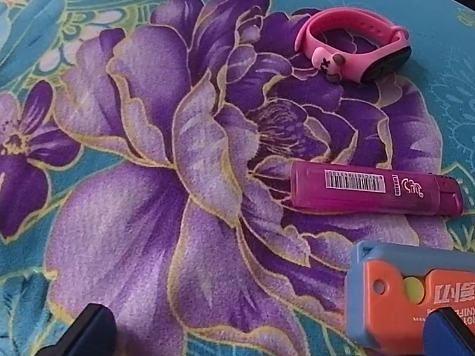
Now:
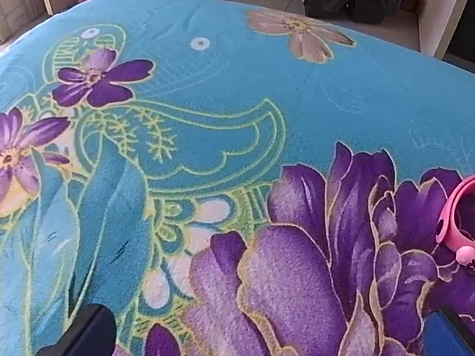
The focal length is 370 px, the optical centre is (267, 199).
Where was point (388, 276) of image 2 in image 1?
[240, 65]
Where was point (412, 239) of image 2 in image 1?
[273, 47]
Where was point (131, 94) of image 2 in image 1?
out of view
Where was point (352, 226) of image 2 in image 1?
[218, 31]
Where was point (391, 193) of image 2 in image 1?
[261, 17]
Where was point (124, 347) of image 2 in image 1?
[13, 95]
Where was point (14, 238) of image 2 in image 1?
out of view
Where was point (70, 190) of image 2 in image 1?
[10, 13]
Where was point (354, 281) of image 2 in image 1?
[207, 63]
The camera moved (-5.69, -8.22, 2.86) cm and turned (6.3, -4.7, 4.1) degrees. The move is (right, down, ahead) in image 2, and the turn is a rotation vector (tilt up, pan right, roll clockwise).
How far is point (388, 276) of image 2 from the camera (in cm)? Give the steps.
Same point in image 1: (240, 65)
Lens distortion: too large to triangulate
Depth by eye ≈ 15.6 cm
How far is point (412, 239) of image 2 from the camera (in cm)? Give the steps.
Same point in image 1: (273, 47)
Lens distortion: too large to triangulate
Depth by eye ≈ 16.8 cm
